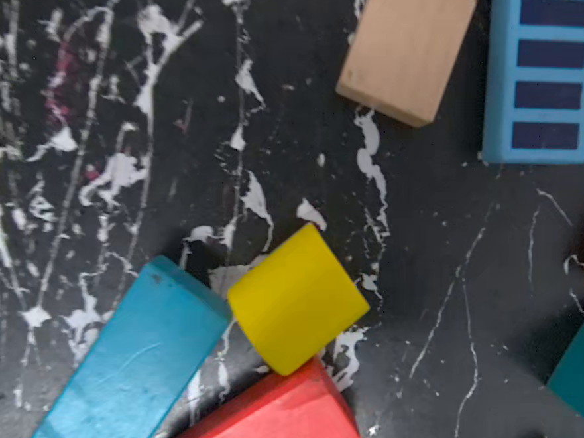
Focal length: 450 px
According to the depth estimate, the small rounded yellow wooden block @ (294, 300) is 121 mm from the camera.
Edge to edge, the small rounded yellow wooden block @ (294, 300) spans 31 mm.
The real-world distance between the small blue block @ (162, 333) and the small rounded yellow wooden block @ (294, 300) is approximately 42 mm.
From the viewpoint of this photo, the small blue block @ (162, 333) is 130 mm away.
